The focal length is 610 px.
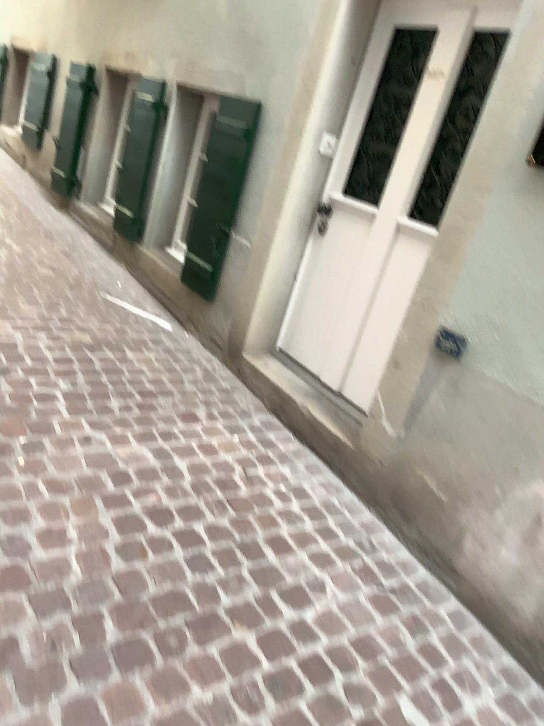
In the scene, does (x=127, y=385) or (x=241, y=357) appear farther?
(x=241, y=357)

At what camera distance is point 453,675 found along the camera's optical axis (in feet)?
5.54

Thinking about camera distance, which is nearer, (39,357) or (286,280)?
(39,357)

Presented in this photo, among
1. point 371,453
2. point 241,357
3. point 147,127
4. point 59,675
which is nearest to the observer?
point 59,675

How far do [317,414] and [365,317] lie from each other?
48 centimetres

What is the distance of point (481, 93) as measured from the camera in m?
2.11

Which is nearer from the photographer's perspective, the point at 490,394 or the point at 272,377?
the point at 490,394

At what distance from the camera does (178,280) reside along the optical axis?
145 inches

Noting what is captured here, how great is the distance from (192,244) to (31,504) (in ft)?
6.27

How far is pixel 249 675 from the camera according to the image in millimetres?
1510

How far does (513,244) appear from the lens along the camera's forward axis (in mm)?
1902

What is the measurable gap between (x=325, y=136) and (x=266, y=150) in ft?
0.95

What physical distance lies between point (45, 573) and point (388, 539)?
1.19m

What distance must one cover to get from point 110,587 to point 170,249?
8.93 ft

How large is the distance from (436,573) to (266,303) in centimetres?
151

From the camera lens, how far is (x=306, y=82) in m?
2.73

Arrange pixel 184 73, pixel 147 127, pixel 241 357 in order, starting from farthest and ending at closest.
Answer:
pixel 147 127
pixel 184 73
pixel 241 357

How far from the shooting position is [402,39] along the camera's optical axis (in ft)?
8.48

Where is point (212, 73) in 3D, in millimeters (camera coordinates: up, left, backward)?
(1581, 330, -3406)

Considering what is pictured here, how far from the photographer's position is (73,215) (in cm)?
458

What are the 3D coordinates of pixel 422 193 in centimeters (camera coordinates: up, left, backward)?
(67, -63, -252)

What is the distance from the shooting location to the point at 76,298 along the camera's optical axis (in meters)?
3.38

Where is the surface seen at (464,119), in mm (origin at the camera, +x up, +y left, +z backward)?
(842, -691, -2164)
